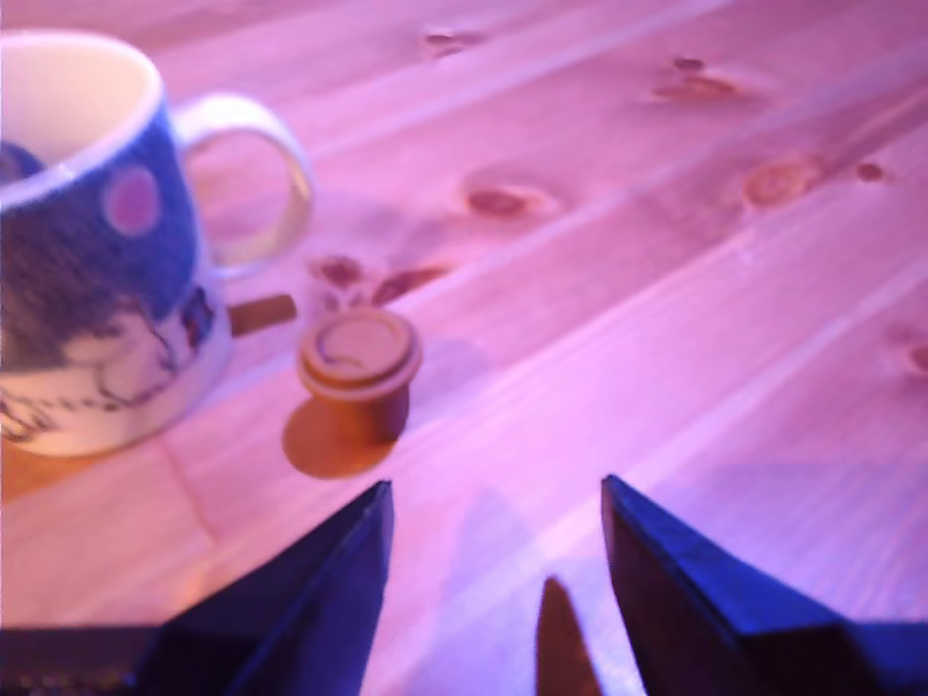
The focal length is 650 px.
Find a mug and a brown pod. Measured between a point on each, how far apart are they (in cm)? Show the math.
Mug: at (87, 248), depth ≈ 13.4 cm
Brown pod: at (358, 380), depth ≈ 15.2 cm
Difference across the image ≈ 5.9 cm
Depth difference = 15.2 - 13.4 = 1.8 cm
Distance = √(difference across the image² + depth difference²) = √(5.9² + 1.8²) = 6.2 cm
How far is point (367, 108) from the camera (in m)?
0.30
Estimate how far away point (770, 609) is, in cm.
7.8
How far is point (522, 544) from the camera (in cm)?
15.6
